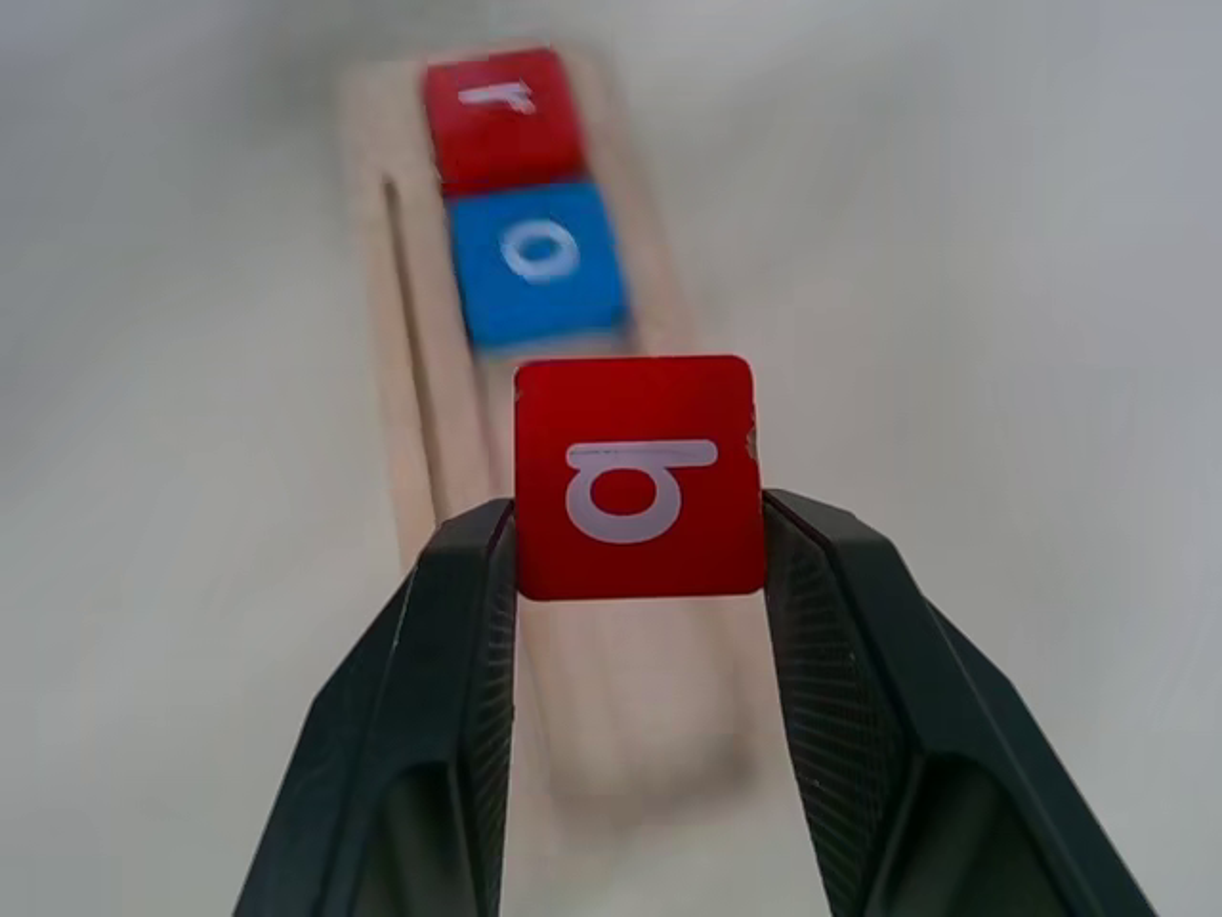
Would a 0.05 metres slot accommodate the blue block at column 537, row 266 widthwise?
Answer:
yes
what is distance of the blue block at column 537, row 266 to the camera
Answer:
about 148 millimetres
